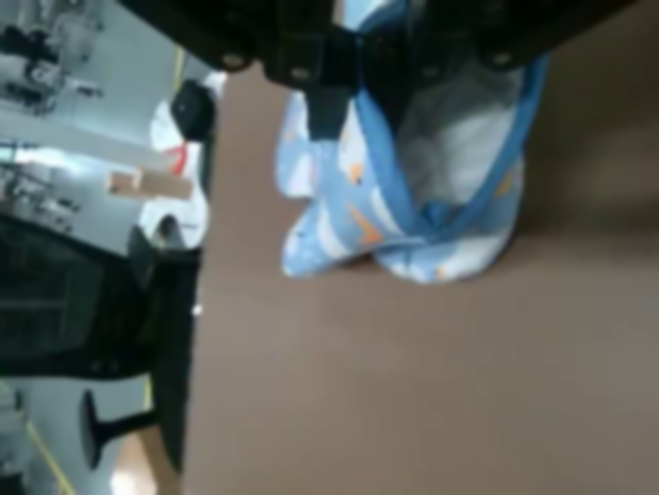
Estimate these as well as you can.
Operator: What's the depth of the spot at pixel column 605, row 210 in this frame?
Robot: about 0.199 m
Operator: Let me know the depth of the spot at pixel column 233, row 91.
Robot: about 0.471 m
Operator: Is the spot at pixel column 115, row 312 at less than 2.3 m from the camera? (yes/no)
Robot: yes
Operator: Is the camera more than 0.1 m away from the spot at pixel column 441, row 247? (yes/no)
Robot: yes
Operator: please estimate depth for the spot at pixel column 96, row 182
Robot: about 3.486 m
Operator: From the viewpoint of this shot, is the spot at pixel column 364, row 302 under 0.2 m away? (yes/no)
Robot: no
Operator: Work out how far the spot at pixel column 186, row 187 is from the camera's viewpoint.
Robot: about 1.935 m
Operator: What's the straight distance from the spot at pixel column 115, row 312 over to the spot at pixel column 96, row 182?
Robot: about 2.766 m
